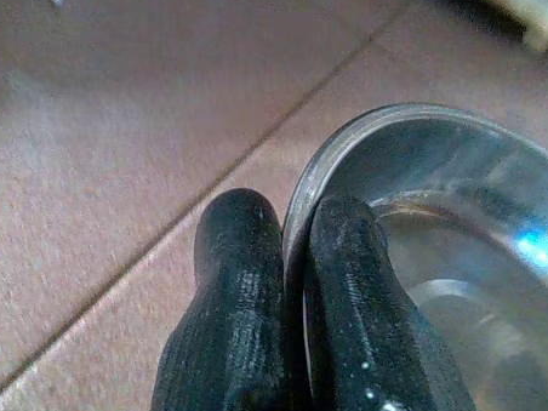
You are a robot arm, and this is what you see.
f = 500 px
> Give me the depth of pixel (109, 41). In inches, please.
7.4 in
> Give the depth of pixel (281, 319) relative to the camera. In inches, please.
2.6 in
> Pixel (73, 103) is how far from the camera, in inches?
6.4 in
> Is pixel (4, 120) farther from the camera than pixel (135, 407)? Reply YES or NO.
YES
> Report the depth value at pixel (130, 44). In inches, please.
7.6 in
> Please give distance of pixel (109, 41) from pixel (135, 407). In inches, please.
5.4 in
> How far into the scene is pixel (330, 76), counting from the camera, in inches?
9.1 in
